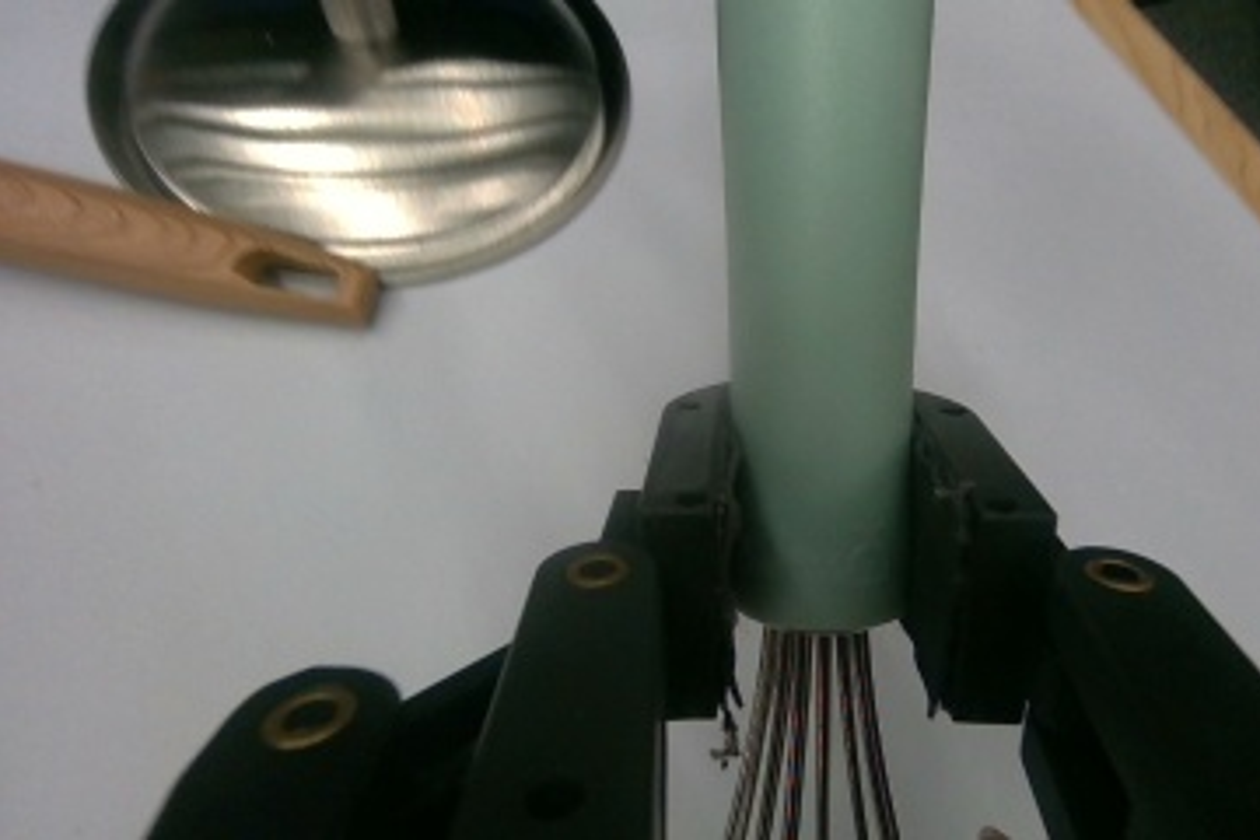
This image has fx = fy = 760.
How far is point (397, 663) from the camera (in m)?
0.170
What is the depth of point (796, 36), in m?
0.079
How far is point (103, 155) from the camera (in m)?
0.202
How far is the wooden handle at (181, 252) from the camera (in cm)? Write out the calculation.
Actual span: about 2.2 cm
Edge pixels: (170, 300), (192, 211)
Apparent span = sqrt((192 - 170)^2 + (300 - 211)^2) = 92 px
Distance = focal length * actual span / apparent span = 760 * 2.2 / 92 = 18.2 cm
